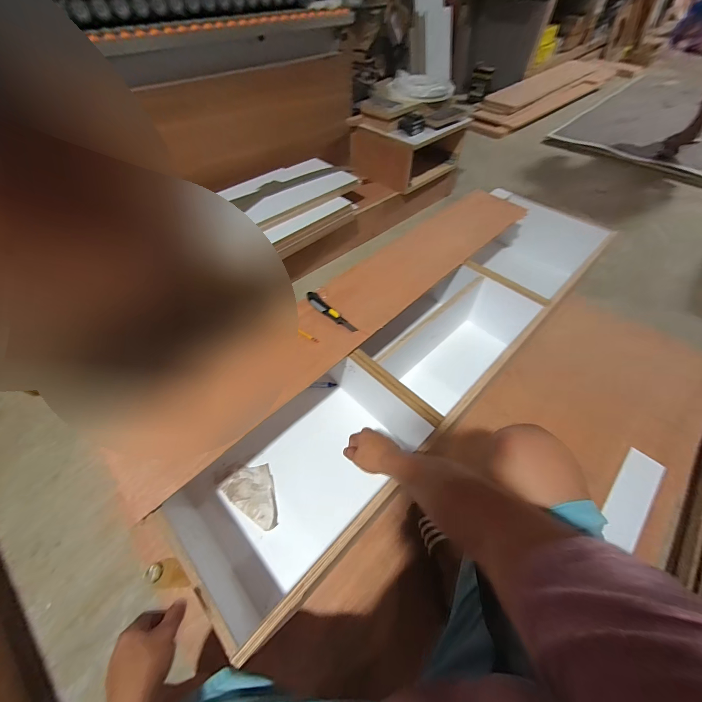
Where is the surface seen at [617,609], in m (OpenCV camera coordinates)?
(0.149, 0.145, 0.172)

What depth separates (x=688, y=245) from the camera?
1.51 metres

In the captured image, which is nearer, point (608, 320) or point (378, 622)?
point (378, 622)

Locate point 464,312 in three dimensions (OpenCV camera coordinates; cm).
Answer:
(38.9, -13.3, 105.0)

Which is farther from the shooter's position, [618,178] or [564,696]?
[618,178]

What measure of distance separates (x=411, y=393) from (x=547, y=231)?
1.04 metres

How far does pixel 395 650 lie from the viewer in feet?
2.13

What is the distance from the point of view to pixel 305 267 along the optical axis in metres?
1.35

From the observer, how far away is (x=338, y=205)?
49.88 inches

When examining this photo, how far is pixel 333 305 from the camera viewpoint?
86.6 centimetres

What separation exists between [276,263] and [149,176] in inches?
18.92

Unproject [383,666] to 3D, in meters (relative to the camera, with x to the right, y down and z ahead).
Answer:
(0.068, 0.656, 0.637)

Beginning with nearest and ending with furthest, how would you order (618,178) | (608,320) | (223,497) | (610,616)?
(610,616) < (223,497) < (608,320) < (618,178)

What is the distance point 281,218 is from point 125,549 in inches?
45.52

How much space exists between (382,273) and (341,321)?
240 millimetres

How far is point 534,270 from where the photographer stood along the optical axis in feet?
4.46

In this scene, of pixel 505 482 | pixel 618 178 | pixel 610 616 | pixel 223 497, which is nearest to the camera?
pixel 610 616

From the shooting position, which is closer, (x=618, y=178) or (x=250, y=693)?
(x=250, y=693)

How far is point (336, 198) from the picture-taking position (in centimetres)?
126.2

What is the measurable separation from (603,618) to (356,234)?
4.934 ft

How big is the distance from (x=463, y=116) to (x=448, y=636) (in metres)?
1.89

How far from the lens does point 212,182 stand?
1255 mm

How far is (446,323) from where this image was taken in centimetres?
105.5
